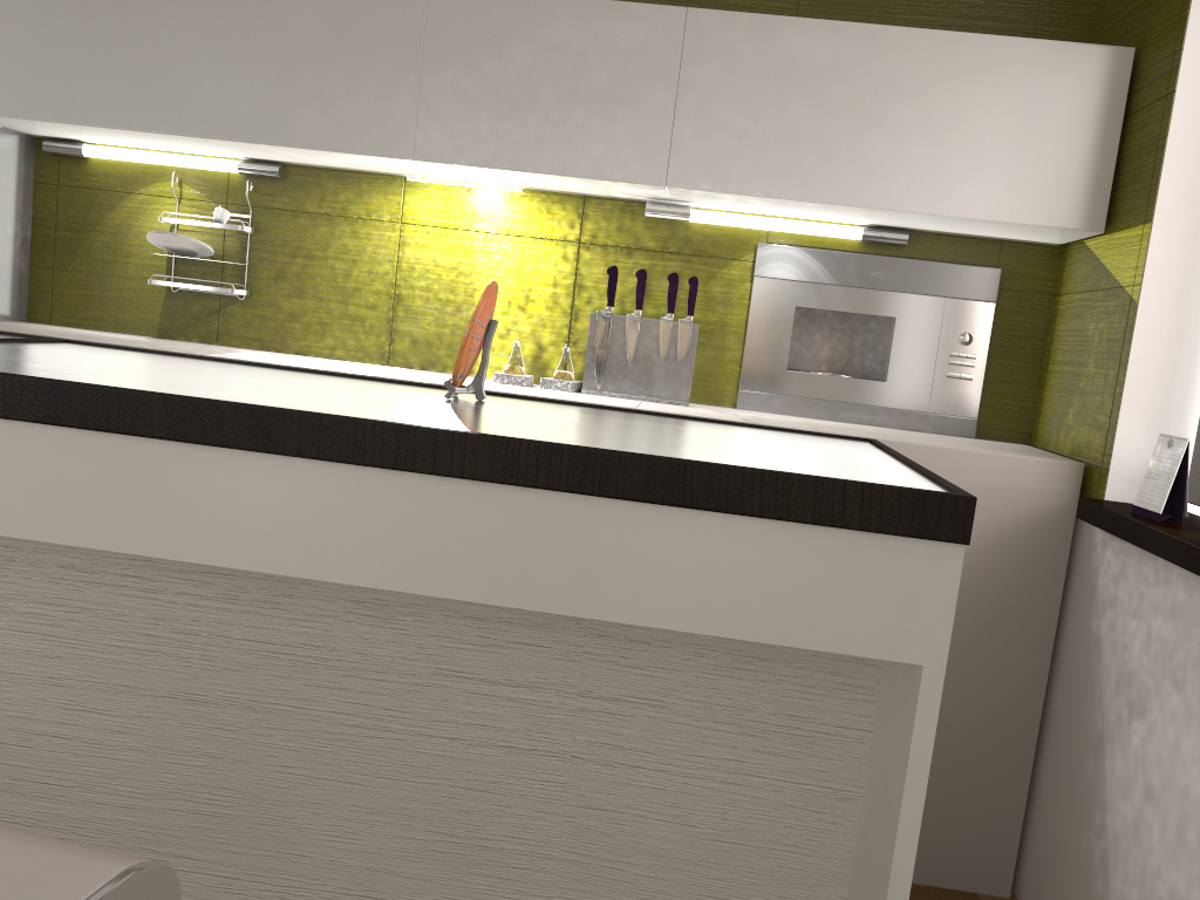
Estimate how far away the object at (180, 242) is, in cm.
296.6
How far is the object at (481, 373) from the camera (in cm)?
167.2
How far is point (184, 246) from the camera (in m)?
2.939
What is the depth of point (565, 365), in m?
2.849
